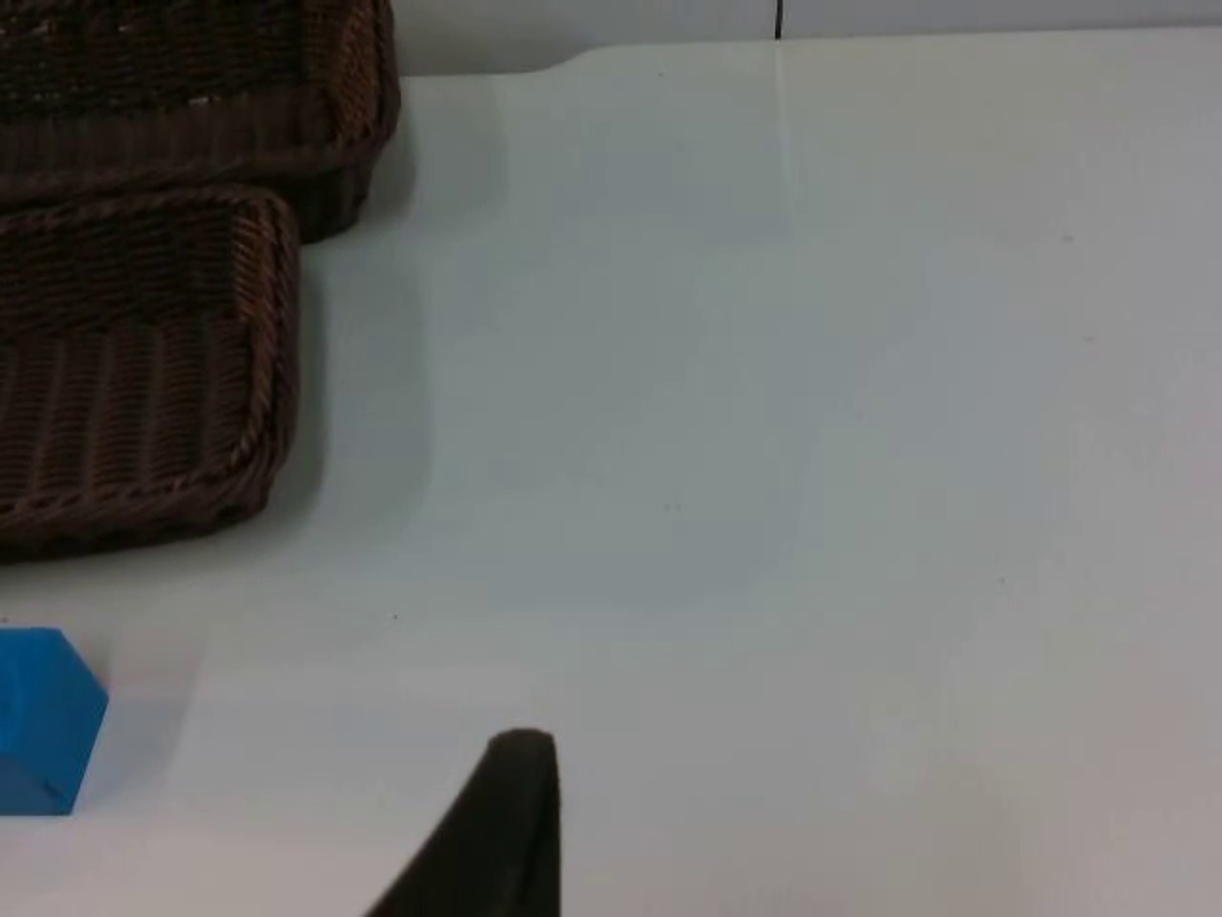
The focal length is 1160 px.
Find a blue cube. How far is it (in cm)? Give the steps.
Location: (52, 702)
Endpoints: (53, 631), (53, 814)
Apparent span = 814 − 631 = 183 px
True span ≈ 6.6 cm
Distance = focal length × true span / apparent span = 1160 × 6.6 / 183 = 41.8 cm
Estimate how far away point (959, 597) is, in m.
0.46
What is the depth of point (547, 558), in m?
0.48
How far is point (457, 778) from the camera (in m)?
0.42
